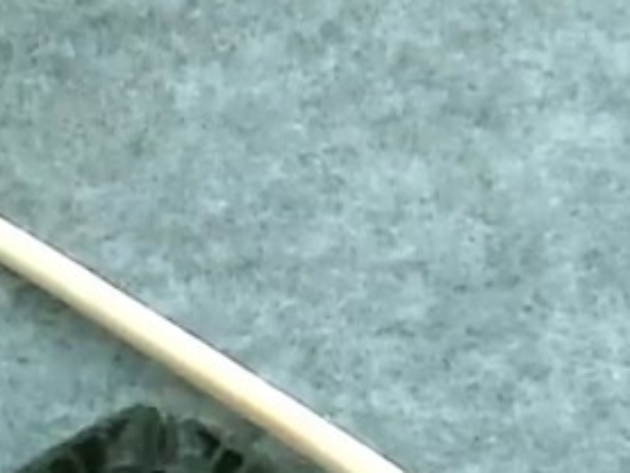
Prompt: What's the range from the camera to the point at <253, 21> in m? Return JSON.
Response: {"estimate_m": 0.165}

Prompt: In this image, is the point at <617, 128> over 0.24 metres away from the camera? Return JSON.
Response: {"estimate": false}

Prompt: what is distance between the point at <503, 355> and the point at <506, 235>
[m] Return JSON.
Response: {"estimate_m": 0.018}

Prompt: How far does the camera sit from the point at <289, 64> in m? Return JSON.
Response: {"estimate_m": 0.164}

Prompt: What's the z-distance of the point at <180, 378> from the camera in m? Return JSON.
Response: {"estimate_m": 0.150}

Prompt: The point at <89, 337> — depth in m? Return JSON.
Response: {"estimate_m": 0.151}

